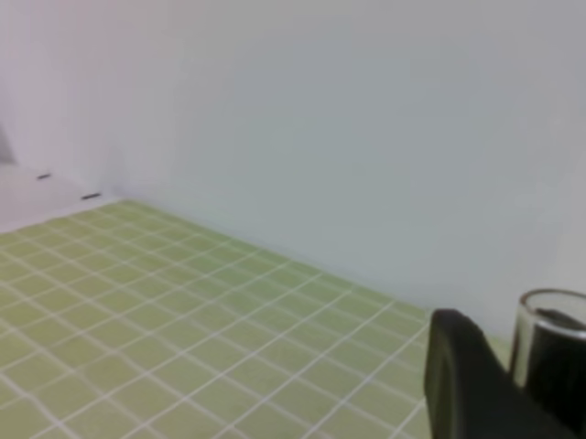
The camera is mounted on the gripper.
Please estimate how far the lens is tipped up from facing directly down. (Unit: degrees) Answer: 70
